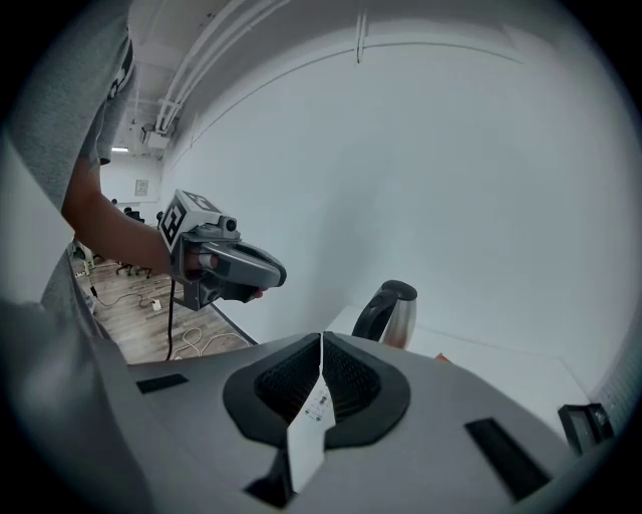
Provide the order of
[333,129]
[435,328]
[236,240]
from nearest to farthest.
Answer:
1. [236,240]
2. [435,328]
3. [333,129]

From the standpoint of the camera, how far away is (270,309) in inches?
37.67

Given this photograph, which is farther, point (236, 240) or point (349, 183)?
point (349, 183)

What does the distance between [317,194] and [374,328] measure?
58.5cm

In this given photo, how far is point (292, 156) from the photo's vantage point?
70.1cm

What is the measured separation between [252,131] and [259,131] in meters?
0.093

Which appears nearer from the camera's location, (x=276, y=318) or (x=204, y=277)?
(x=204, y=277)

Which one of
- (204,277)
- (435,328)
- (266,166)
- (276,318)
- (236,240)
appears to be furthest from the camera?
(276,318)

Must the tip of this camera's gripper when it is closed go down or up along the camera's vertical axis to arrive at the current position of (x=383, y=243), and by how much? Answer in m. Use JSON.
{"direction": "up", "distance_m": 0.107}

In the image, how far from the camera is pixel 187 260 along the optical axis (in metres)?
0.151

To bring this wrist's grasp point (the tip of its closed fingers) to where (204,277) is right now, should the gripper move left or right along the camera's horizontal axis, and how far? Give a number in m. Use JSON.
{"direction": "left", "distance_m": 0.151}

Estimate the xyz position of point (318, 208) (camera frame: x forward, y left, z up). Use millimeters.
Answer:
(672, 12, 224)

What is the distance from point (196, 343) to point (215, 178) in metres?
1.514

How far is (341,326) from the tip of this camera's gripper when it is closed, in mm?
448

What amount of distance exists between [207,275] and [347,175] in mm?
610

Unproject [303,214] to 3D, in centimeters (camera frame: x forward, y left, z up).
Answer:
(71.6, 8.5, 20.9)

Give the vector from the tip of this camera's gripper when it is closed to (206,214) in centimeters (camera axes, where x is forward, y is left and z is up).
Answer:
(6.1, 14.4, 11.0)

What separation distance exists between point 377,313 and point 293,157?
0.800m

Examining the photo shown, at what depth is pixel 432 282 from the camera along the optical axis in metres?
0.484

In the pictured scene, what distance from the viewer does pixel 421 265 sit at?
19.63 inches

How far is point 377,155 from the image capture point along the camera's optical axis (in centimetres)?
51.0

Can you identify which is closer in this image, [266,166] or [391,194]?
[391,194]

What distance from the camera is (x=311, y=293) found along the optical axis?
2.500 feet

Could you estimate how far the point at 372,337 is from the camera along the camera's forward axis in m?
0.341

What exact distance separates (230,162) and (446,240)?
146.9 cm

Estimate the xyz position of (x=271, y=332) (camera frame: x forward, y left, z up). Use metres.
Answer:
(1.005, 0.360, -0.547)

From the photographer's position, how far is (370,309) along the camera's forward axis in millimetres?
319
